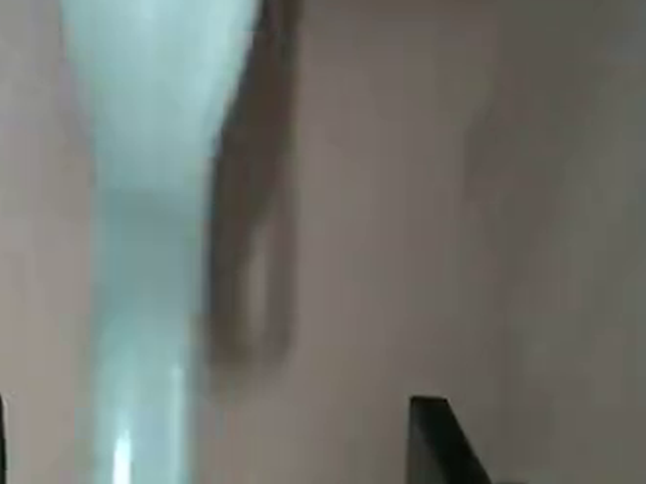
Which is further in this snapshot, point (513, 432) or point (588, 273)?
point (513, 432)

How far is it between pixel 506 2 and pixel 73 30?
0.327 ft

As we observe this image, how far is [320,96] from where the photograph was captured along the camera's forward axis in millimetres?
187

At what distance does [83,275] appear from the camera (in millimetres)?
211

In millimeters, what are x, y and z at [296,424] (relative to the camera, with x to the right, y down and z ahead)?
(-9, 56, 242)

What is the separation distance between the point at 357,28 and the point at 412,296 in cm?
7.9

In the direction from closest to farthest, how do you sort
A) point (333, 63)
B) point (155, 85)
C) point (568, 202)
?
point (155, 85), point (333, 63), point (568, 202)

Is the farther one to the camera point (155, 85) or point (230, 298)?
point (230, 298)

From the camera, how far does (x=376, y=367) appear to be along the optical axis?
23.2 cm

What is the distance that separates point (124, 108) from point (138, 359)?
79mm

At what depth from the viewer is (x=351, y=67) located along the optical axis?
18.4 cm

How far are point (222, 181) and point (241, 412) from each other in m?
0.080

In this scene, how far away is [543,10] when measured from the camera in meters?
0.179

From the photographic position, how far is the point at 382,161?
19.7 centimetres

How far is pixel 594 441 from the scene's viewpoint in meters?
0.250

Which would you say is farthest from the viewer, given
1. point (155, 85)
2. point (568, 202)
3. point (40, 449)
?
point (40, 449)

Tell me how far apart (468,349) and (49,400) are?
0.128 m

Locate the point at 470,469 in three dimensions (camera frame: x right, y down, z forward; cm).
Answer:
(2.2, 3.3, 11.9)

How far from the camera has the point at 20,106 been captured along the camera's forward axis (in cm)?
18.5

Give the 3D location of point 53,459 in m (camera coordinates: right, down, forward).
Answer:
(-0.087, 0.070, 0.246)

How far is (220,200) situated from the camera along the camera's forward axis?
0.658 feet

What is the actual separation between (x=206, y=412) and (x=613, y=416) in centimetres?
12.4

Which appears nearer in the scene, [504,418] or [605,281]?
[605,281]
